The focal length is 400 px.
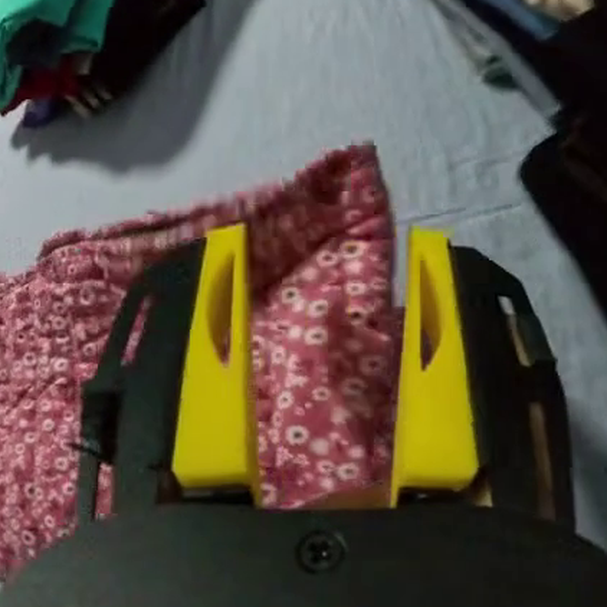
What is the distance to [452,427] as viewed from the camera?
6.9cm

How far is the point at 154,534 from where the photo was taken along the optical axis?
0.170 ft

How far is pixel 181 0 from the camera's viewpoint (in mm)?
392

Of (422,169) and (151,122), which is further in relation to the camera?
(151,122)

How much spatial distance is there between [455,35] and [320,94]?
135 mm

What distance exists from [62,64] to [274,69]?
252 millimetres

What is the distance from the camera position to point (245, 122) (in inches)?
13.59

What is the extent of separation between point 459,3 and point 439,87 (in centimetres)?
8.1

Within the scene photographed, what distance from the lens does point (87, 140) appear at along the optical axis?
425 mm

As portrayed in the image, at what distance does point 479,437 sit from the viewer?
6.7 cm

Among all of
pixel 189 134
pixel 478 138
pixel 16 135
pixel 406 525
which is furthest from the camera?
pixel 16 135

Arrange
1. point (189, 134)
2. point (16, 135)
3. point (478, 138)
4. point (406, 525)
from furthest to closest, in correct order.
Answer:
point (16, 135), point (189, 134), point (478, 138), point (406, 525)

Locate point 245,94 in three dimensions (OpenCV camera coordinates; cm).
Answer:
(-5.9, -20.0, 35.2)

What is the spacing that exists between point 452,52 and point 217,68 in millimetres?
239

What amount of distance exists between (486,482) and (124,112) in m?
0.492

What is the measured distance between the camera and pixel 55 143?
45.1 cm

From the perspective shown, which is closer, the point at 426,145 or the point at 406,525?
the point at 406,525

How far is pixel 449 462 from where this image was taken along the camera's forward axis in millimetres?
65

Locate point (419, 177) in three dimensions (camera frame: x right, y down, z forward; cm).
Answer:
(8.6, -9.3, 28.1)

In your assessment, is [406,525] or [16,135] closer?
[406,525]

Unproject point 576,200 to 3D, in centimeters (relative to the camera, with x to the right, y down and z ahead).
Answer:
(16.2, -5.8, 20.0)

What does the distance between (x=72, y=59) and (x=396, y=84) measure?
36.1cm

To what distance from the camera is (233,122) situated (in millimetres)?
350
